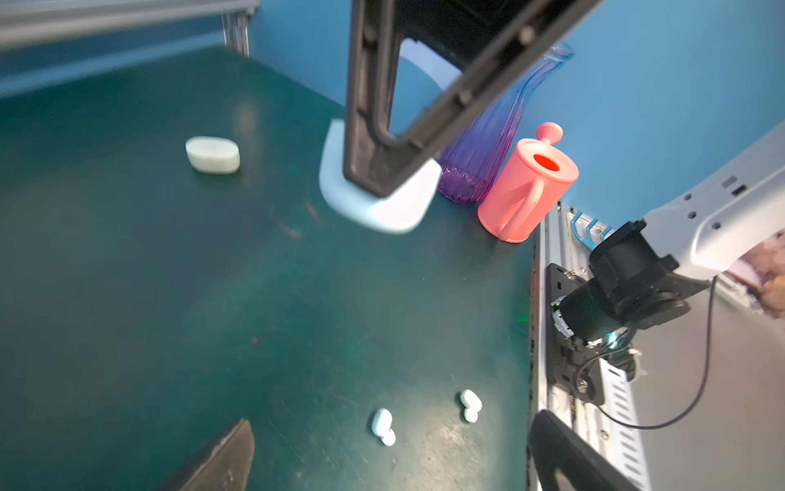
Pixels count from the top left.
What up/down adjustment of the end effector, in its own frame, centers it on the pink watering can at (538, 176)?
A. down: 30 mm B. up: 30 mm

B

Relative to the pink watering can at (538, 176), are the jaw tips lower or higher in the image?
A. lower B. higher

A

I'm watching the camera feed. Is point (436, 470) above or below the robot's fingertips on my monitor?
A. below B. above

A

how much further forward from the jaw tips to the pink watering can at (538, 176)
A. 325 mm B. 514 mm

A

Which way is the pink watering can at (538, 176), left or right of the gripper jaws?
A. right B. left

A

